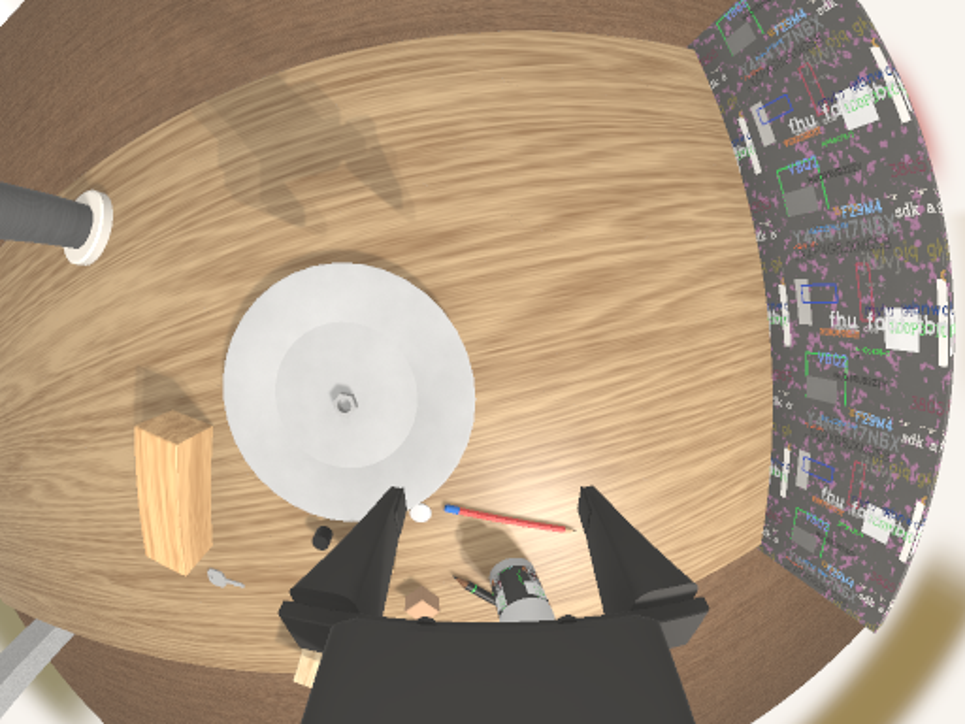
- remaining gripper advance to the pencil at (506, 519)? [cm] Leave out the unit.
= 16.5
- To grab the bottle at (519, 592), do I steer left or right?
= right
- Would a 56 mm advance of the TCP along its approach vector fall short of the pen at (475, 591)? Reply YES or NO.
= YES
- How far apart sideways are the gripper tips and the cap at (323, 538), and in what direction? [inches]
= left by 6.3
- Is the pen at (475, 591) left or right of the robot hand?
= left
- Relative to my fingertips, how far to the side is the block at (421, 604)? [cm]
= left by 6.8
